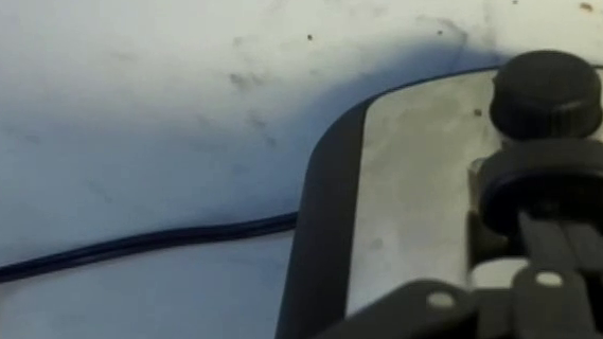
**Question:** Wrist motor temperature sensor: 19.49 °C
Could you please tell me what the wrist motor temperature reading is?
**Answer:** The wrist motor temperature reading is 19.49 °C.

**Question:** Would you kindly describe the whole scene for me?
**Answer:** A device with a silver-grey top and dark rounded sides sits on a pale, marked surface scattered with a few small specks. A dark cord runs across the surface to the left of it. A round black knob is at the upper right, and dark jointed parts reach in from the lower right.

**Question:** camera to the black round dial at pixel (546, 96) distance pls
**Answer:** 7.1 inches

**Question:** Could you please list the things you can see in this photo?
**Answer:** I can see a silver-grey and black device, a round black knob, a dark cord, dark jointed gripper parts and a pale surface with small specks.

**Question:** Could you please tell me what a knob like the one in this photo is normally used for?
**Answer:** A knob like this is normally turned by hand to adjust a setting.

